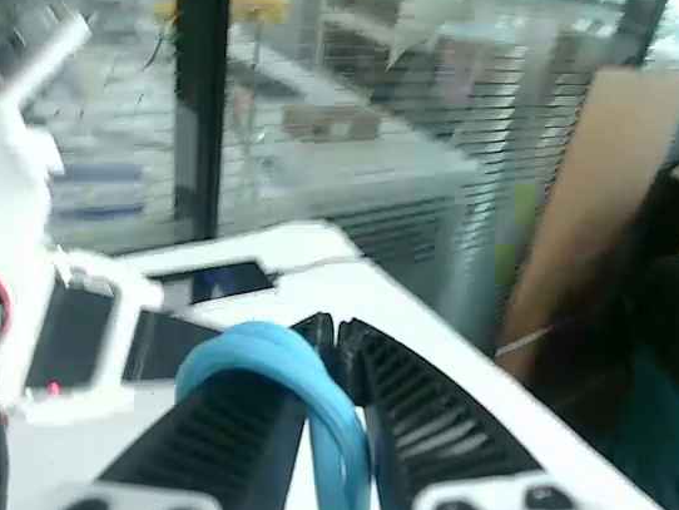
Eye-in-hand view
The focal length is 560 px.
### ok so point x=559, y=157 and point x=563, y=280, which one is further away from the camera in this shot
Point x=563, y=280.

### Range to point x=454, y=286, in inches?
Approx. 46.1 inches.

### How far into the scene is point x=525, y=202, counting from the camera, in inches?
Approx. 44.7 inches.

